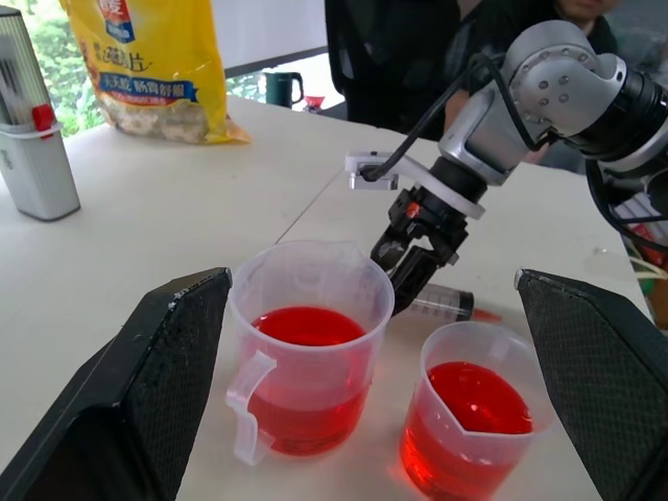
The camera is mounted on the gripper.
estimated depth of point column 189, row 258 (centimeters) ... 40
point column 213, row 332 z distance from camera (centimeters) ... 9
point column 116, row 140 z-depth (centimeters) ... 59
nearer the camera, point column 630, row 79 or point column 583, row 404 ... point column 583, row 404
estimated depth of point column 545, row 346 (centimeters) ... 9
true distance point column 583, row 404 to point column 116, row 140 (centimeters) ... 66
